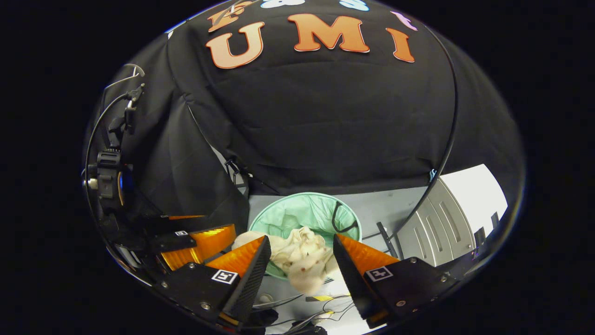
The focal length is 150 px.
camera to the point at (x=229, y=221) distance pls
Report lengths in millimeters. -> Close to 1037 millimeters.
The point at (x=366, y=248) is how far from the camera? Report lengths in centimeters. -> 10.6 centimeters, roughly.
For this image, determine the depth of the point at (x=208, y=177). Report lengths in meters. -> It's 0.782 meters away.
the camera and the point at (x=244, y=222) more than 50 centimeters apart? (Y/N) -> Y
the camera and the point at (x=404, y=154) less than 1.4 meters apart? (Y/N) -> Y
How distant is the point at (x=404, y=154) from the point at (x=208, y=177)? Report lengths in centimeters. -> Approximately 131.7 centimeters.
